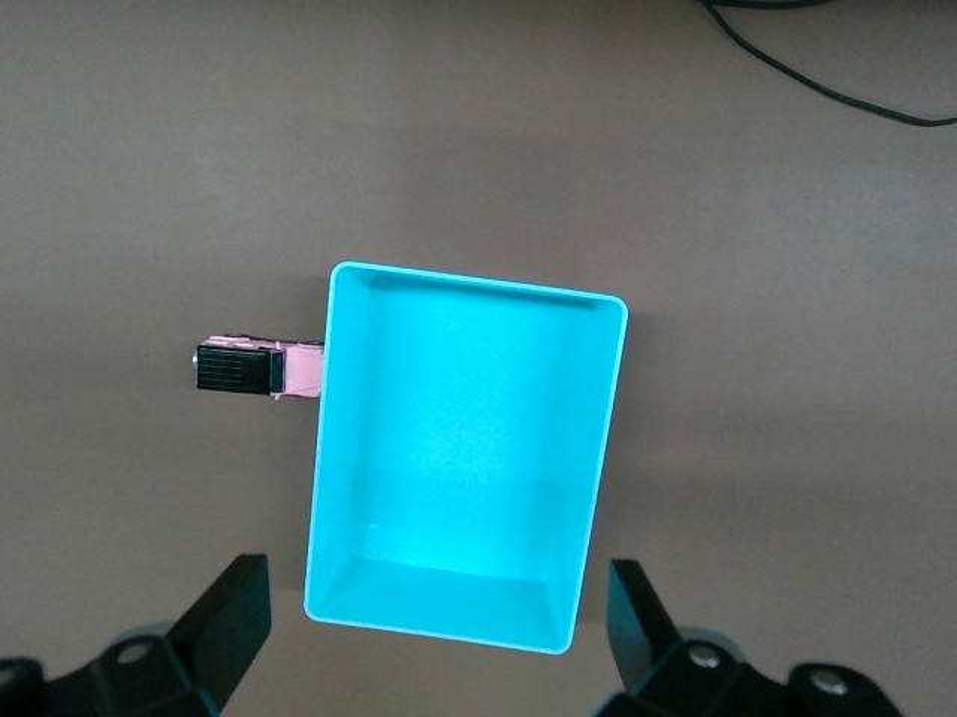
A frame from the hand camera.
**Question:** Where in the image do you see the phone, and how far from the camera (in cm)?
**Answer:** not in frame

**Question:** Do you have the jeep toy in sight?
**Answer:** yes

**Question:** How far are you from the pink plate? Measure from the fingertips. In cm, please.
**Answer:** can't see any pink plate

